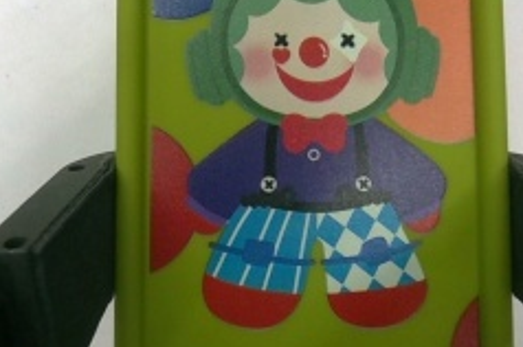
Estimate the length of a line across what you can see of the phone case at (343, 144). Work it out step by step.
Physical span ≈ 6.8 cm
Edge pixels: (117, 144), (504, 144)
Span in the image = 504 − 117 = 387 px
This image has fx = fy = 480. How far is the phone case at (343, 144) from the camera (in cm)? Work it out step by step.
Depth = focal length × physical span / span in the image = 480 × 6.8 / 387 = 8.4 cm
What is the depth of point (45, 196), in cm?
7.4
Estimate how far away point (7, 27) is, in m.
0.20
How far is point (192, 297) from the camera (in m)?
0.08
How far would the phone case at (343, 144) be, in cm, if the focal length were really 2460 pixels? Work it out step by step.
Depth = focal length × physical span / span in the image = 2460 × 6.8 / 387 = 43.2 cm
